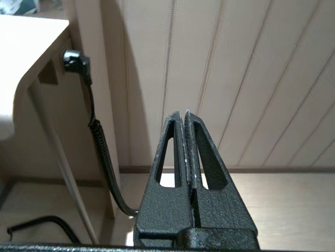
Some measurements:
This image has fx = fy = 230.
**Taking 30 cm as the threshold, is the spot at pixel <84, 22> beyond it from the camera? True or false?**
True.

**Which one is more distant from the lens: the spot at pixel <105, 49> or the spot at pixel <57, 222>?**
Probably the spot at pixel <57, 222>.

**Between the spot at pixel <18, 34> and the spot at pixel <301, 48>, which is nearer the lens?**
That's the spot at pixel <18, 34>.

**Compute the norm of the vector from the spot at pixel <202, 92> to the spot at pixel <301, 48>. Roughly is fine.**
About 30 cm.

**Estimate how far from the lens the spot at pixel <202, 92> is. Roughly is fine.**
Around 72 cm.

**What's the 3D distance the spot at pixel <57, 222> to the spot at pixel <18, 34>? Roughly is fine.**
Roughly 79 cm in a straight line.

